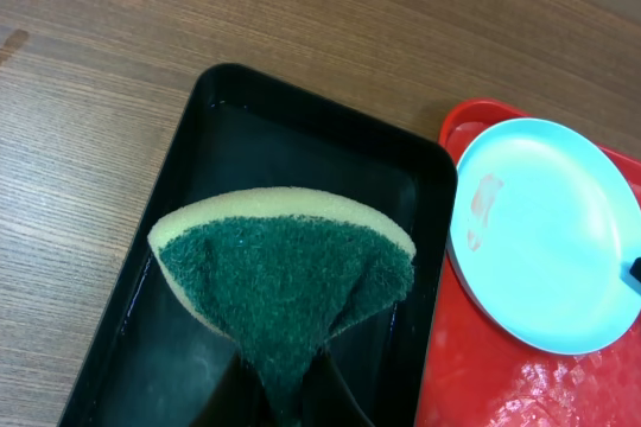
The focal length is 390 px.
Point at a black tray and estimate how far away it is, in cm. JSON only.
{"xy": [266, 135], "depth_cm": 28.1}
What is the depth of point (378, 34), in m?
0.329
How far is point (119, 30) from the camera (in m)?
0.278
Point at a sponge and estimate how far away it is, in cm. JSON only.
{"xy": [285, 260], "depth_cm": 7.4}
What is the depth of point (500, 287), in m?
0.299
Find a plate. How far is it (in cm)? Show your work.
Location: (549, 233)
Opposite edges: (537, 347), (564, 127)
Size in the image = sqrt((564 - 537)**2 + (347 - 127)**2) = 222 px
Real size ~ 18.7 cm
Depth = focal length * real size / size in the image = 390 * 18.7 / 222 = 32.9 cm
